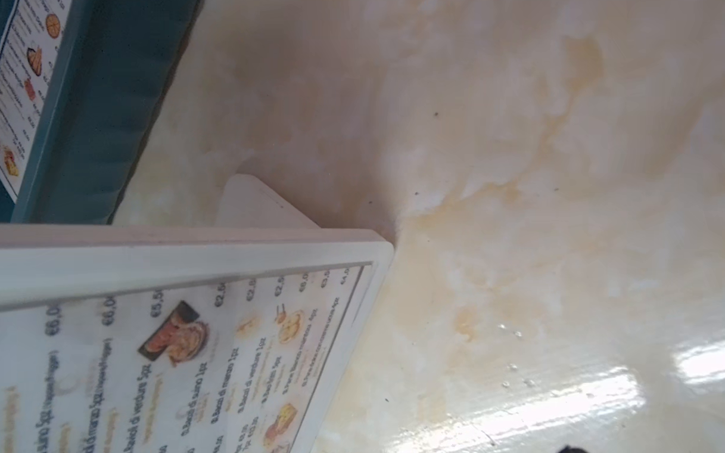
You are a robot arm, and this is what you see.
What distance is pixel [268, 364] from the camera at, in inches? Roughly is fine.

7 inches from the camera.

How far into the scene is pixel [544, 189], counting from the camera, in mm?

Roughly 174 millimeters from the viewpoint.

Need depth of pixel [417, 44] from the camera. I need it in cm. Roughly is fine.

Close to 19 centimeters.

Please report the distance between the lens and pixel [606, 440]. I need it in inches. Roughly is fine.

7 inches.

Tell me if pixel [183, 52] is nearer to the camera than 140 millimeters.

no

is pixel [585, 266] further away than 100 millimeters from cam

yes

